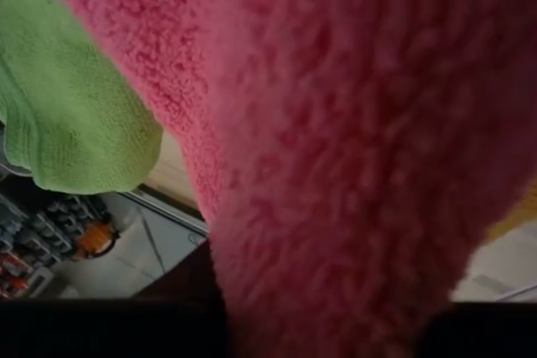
What's the depth of the pink towel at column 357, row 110 in this frame? No need to be exact.
roughly 60 millimeters
Does the pink towel lie on the left-hand or right-hand side of the gripper?
right
vertical offset, wrist-cam image, gripper line to the pink towel
No need to be exact.
up: 47 millimeters
